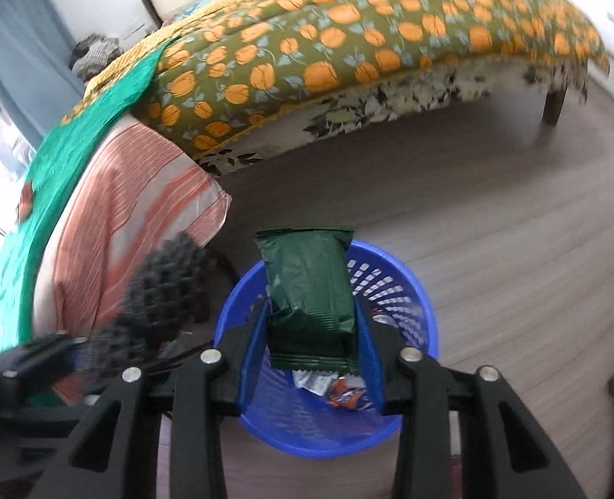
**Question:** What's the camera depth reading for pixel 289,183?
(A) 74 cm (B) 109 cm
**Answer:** A

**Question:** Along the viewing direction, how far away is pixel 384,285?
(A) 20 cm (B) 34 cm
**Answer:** B

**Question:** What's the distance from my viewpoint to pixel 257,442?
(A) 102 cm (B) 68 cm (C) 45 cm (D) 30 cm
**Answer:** C

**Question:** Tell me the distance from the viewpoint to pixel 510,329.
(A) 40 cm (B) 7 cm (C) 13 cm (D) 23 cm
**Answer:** A

